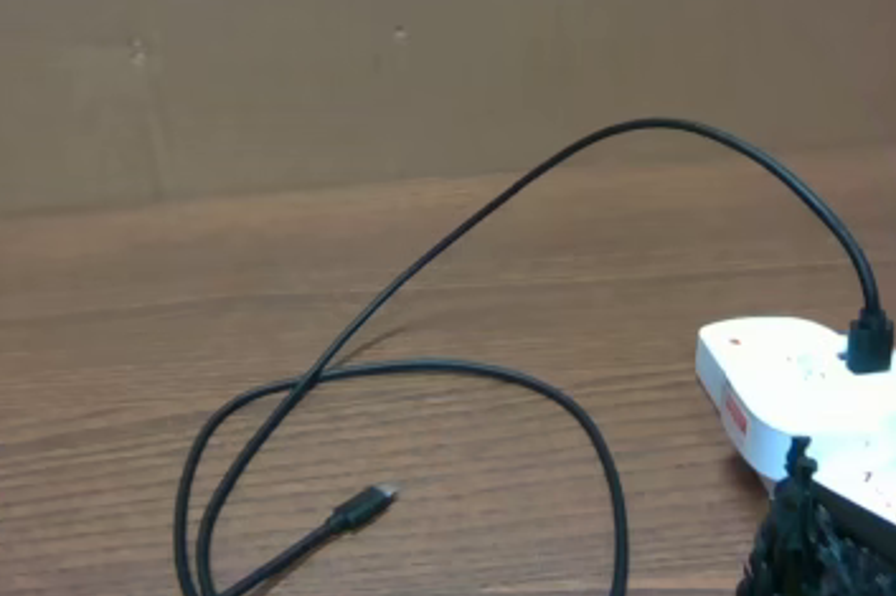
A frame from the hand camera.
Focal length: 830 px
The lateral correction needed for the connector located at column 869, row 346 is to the right.
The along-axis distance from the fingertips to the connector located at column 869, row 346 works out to 6.9 in.
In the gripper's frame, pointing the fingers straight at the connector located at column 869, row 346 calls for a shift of 7.0 in to the right and 3.6 in down.
